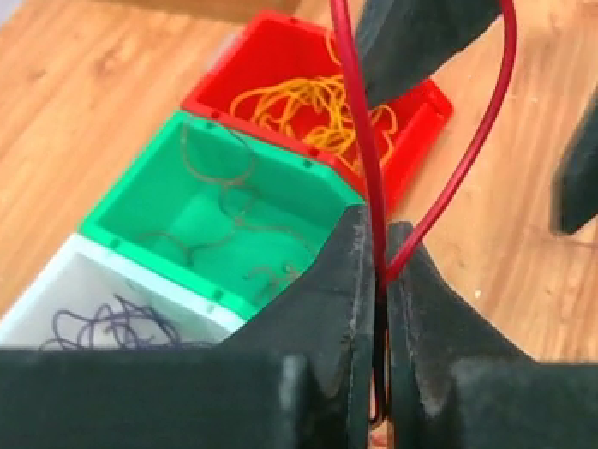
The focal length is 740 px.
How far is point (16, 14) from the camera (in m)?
0.78
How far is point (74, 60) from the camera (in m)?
0.73
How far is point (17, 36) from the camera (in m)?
0.76
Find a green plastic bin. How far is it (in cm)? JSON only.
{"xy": [223, 208], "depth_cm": 60.5}
